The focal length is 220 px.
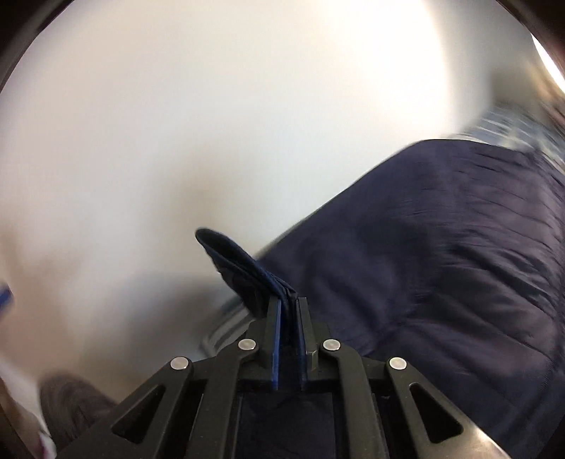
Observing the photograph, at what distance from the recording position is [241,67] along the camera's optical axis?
0.502 feet

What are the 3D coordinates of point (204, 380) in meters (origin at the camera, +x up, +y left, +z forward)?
(-0.046, 0.027, 0.061)

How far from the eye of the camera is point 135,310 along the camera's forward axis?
0.215 m

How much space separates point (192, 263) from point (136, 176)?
112 mm

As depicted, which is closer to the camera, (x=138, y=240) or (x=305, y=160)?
(x=138, y=240)

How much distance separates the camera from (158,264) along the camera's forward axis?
0.208 meters

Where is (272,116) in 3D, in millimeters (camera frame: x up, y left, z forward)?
(128, 12, 194)

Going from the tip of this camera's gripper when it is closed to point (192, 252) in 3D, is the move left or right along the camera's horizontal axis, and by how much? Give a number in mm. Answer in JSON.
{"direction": "left", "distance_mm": 99}

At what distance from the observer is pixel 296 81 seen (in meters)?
0.183

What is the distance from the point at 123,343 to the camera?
222mm

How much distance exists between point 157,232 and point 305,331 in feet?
0.590

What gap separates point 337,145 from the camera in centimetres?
24.6

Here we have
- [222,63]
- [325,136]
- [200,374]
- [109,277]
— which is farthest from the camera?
[325,136]

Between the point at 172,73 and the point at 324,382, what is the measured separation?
233 mm

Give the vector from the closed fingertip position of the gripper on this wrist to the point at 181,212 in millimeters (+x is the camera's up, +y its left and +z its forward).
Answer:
(69, 101, 69)

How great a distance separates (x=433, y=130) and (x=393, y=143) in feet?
0.520

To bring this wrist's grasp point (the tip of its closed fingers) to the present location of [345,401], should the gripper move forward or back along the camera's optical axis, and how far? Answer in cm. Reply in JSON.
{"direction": "back", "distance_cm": 8.1}

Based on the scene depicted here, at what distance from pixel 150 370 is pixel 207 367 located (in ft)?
1.035

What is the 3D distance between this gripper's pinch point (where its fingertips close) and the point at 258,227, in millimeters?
135

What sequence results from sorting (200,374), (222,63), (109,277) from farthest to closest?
(109,277)
(222,63)
(200,374)

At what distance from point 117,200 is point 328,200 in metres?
0.245

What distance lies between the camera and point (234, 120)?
0.179 metres

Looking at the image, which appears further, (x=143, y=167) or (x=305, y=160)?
(x=305, y=160)

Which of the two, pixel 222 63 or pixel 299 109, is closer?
pixel 222 63

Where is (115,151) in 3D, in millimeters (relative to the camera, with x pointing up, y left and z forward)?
(82, 148, 137)

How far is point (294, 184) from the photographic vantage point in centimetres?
24.6

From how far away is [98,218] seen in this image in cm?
15.4
